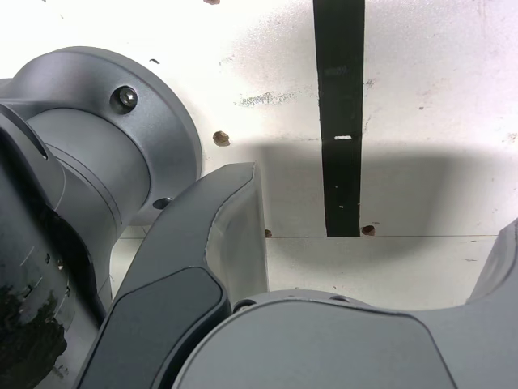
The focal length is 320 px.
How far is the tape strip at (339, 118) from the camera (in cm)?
15.2
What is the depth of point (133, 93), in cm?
14.7
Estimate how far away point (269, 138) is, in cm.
16.5
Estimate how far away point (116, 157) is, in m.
0.14
